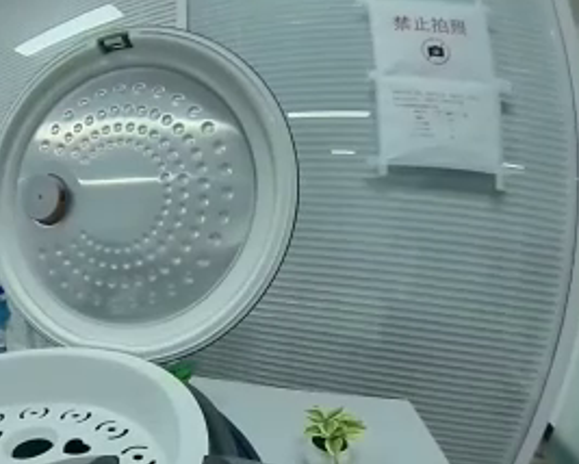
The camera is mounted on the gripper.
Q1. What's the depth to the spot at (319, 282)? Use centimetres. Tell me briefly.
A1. 90.4 centimetres, roughly.

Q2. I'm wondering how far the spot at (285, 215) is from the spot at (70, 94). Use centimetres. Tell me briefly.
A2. Estimated: 20.4 centimetres.

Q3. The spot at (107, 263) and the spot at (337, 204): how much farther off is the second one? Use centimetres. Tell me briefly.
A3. About 67.4 centimetres.

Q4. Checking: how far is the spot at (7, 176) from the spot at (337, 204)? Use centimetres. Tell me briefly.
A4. Roughly 77.3 centimetres.

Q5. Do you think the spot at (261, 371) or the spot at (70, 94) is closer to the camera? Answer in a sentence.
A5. The spot at (70, 94) is closer.

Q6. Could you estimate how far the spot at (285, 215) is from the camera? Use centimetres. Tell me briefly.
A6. About 22.4 centimetres.

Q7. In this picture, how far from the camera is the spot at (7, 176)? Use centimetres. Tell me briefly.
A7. About 21.8 centimetres.

